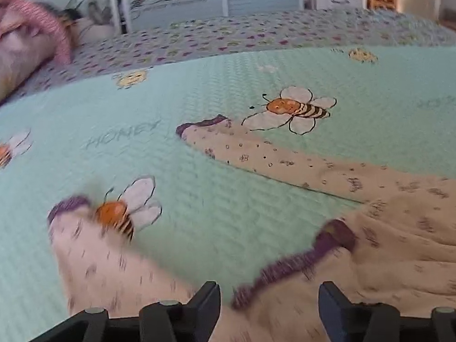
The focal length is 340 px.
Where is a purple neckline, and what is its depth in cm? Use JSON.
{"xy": [298, 262], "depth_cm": 27.6}
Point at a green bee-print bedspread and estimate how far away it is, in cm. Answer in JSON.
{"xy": [229, 179], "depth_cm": 40.1}
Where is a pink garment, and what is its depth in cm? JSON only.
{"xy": [8, 19], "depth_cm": 73.7}
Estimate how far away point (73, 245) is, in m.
0.32
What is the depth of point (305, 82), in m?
0.63
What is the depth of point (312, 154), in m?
0.43
